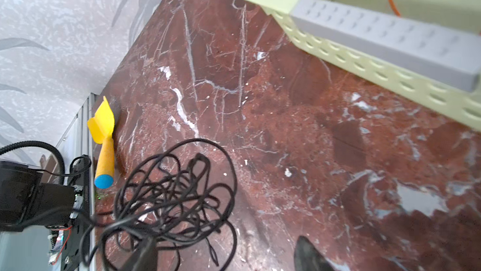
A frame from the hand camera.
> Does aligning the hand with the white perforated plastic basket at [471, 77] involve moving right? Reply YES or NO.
YES
